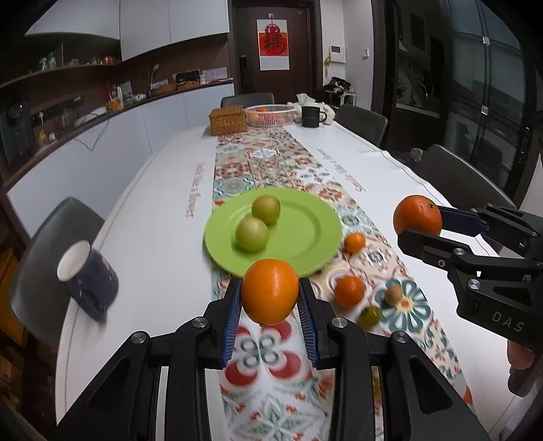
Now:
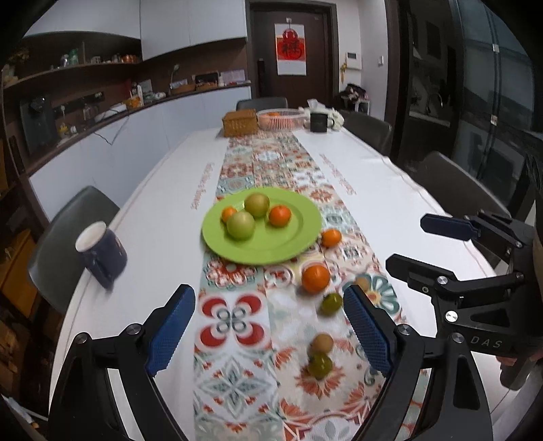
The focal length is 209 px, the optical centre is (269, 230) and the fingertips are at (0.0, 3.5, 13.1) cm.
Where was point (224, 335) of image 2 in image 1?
[254, 370]
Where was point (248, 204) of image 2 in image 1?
[256, 209]
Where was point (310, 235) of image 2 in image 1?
[333, 241]
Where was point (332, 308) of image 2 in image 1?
[370, 323]
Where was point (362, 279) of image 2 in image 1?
[394, 287]
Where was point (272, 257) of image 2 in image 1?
[295, 271]
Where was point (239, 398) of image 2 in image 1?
[285, 437]
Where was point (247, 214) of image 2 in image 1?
[258, 220]
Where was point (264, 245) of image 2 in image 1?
[281, 256]
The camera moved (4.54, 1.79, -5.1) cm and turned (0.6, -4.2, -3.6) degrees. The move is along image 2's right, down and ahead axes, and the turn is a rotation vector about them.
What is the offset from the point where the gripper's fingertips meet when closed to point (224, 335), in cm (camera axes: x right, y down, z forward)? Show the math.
Match in image 1: (254, 370)
Lens distortion: too large to triangulate
Depth: about 23.8 cm
Right of the camera: about -5.6 cm
Down from the camera: about 13.3 cm
From the fingertips = (right, down, depth) - fingertips = (-5.6, 13.3, 23.8) - (0.0, 3.5, 13.1) = (-5.6, 9.8, 10.7) cm
Would closing now pinch that exact spot? no
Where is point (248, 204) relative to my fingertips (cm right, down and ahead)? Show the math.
Match in image 1: (256, 209)
Lens distortion: small
With the camera's turn undone = (256, 209) rotated by (-0.6, 4.2, 3.6) degrees = (273, 211)
Shift in x = 273 - 248 = 25 px
Pixels from centre = 273 - 269 = 4 px
Depth = (focal length * move right - pixels from centre * move ahead) / shift = (209 * 4.54 - 4 * (-5.1)) / 25 = (948.86 - (-20.4)) / 25 = 969.26 / 25 = 38.8 cm
Right of the camera = (x - centre x) * depth / focal length = (248 - 269) * 38.8 / 209 = -3.9 cm
Down from the camera = (y - centre y) * depth / focal length = (204 - 230) * 38.8 / 209 = -4.8 cm
From the fingertips = (right, down, depth) - fingertips = (-3.9, -4.8, 38.8) - (0.0, 3.5, 13.1) = (-3.9, -8.3, 25.7) cm
Would closing now pinch that exact spot? no
